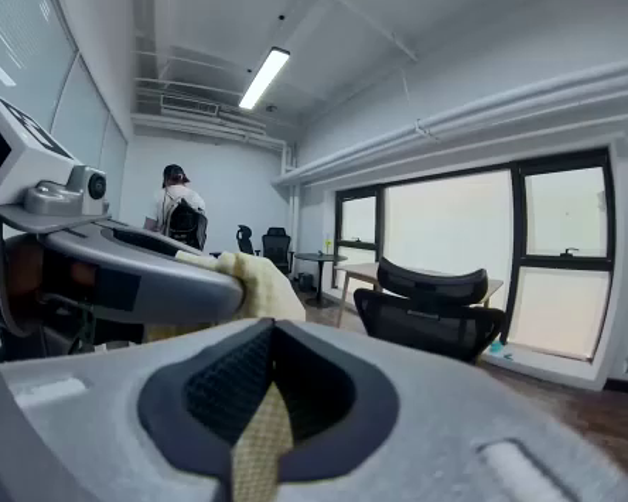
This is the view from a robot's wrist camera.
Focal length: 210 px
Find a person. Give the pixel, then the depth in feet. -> <174, 188>, 5 ft
